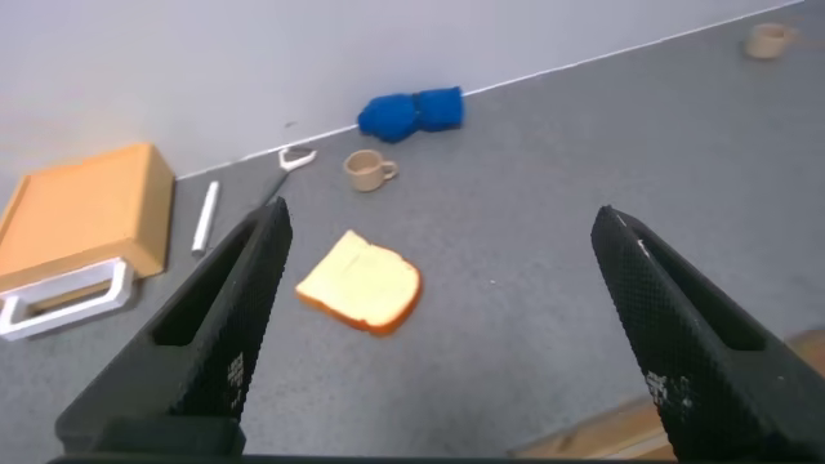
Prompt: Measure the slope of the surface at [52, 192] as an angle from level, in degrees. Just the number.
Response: 0

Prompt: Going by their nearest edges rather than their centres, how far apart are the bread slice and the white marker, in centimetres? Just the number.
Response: 17.4

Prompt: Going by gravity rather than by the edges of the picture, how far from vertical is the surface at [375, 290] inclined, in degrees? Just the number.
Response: 90

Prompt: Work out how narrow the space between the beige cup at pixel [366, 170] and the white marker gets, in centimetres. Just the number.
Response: 20.6

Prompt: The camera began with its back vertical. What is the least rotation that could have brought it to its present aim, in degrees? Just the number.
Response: 49

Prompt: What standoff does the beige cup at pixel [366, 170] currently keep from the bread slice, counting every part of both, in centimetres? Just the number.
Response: 9.4

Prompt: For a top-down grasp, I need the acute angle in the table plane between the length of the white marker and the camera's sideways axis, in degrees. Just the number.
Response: 82

